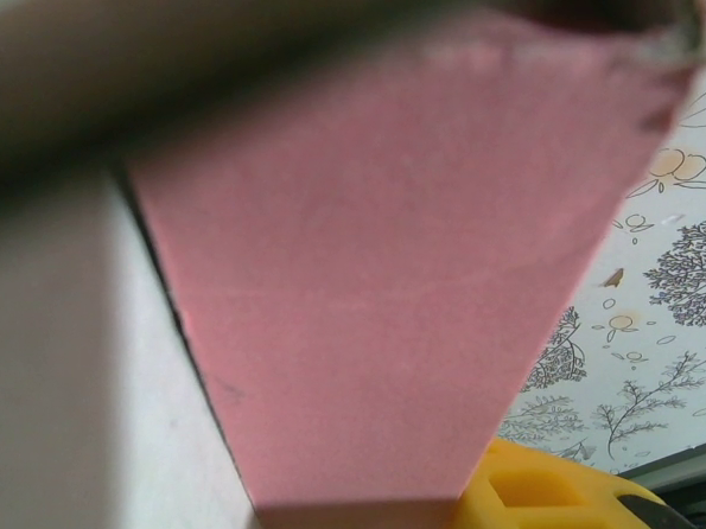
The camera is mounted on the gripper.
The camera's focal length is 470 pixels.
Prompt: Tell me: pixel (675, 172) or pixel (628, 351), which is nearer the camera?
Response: pixel (675, 172)

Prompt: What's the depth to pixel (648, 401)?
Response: 24.0 cm

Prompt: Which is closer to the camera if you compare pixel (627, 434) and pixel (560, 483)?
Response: pixel (560, 483)

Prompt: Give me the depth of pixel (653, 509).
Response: 5.9 cm

